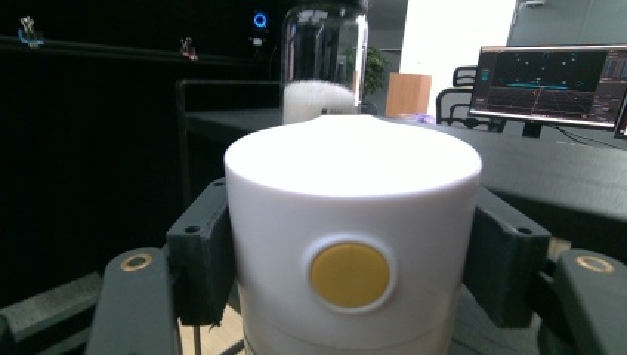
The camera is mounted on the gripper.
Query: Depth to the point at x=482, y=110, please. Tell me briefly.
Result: It's roughly 1.78m from the lens.
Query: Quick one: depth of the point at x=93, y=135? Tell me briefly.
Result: Depth: 1.17m.
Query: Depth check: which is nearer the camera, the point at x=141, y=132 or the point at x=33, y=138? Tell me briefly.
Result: It's the point at x=33, y=138.
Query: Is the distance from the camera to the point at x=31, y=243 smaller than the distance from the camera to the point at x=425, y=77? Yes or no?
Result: Yes
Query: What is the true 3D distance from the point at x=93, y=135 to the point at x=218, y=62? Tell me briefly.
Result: Approximately 0.59m.
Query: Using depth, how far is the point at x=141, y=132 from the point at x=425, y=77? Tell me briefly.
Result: Somewhere around 3.03m.
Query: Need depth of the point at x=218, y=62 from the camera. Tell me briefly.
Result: The point at x=218, y=62 sits about 1.45m away.
